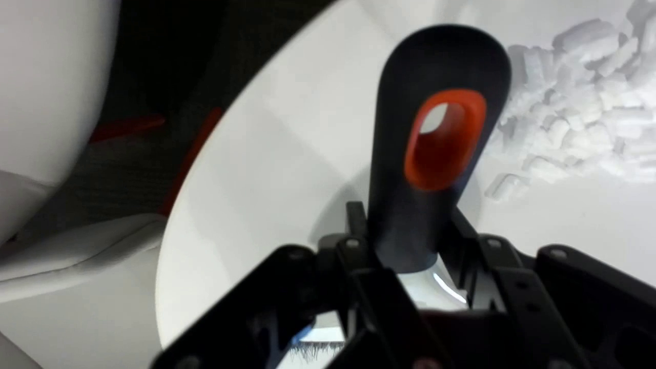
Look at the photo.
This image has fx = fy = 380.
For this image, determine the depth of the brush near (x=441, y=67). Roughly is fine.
Approximately 9 cm.
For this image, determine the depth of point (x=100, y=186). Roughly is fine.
Approximately 120 cm.
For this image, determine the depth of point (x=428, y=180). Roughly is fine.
Approximately 12 cm.
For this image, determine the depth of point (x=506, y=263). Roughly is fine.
Approximately 12 cm.
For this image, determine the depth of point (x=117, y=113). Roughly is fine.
Approximately 109 cm.
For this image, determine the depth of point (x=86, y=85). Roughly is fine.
Approximately 58 cm.
